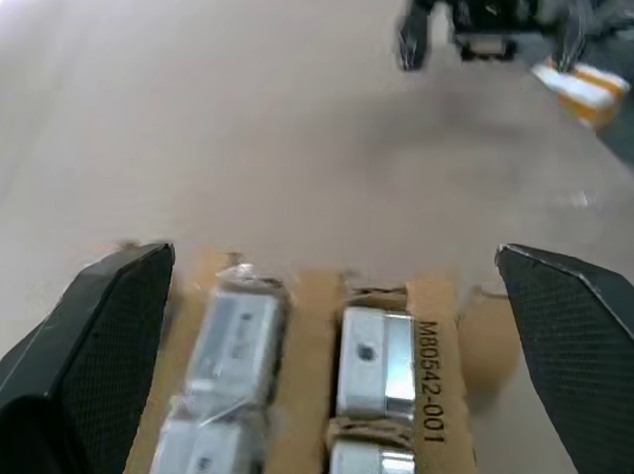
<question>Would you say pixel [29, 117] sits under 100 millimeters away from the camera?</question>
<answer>No</answer>
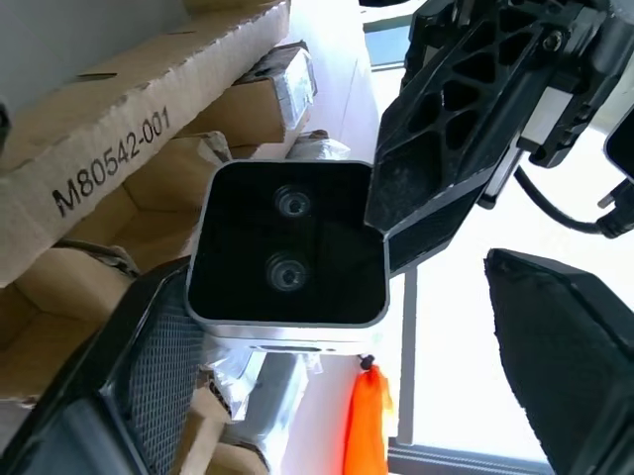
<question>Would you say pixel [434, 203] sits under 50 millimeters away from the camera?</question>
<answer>No</answer>
